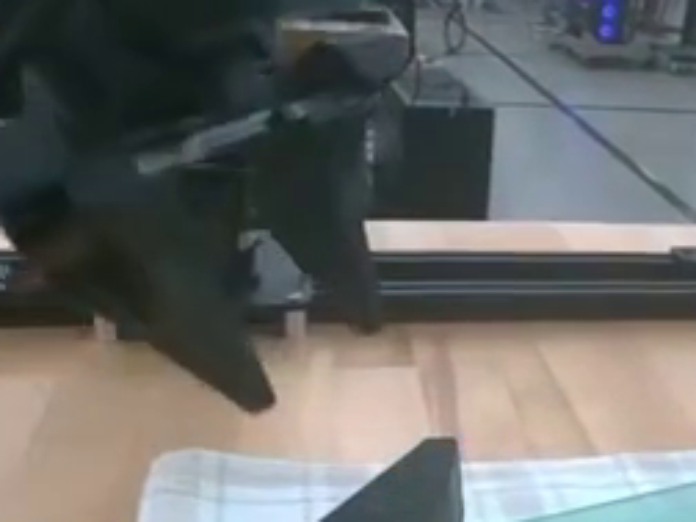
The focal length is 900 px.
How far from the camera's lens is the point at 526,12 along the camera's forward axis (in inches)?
200.06

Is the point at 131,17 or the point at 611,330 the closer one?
the point at 131,17

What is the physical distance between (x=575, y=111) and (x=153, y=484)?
415.8cm

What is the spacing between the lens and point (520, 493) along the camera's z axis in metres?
0.390

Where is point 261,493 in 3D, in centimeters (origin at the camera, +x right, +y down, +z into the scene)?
(-3.6, 10.0, 38.8)

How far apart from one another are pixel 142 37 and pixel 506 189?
9.781 ft

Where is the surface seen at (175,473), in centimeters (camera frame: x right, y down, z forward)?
(-7.2, 9.2, 39.4)

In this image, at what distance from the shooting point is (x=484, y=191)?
2384mm

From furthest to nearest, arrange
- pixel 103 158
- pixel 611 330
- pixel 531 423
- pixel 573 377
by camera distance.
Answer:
pixel 611 330 → pixel 573 377 → pixel 531 423 → pixel 103 158

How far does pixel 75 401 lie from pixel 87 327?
0.084m

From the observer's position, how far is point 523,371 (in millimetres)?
499

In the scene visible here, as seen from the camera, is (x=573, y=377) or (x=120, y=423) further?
(x=573, y=377)

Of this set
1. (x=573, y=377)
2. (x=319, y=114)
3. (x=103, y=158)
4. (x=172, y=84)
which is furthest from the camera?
(x=573, y=377)

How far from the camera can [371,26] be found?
284mm

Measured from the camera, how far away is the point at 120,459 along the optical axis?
42.5 cm

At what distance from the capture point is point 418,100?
230.5cm

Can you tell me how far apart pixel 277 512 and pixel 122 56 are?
0.636 ft

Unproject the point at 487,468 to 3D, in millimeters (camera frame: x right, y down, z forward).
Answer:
(66, 97, 410)

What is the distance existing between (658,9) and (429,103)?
3.244 m

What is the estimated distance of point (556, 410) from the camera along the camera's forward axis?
461 mm

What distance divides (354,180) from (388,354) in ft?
0.678

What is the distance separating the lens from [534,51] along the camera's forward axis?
510.4cm

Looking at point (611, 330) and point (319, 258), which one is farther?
point (611, 330)
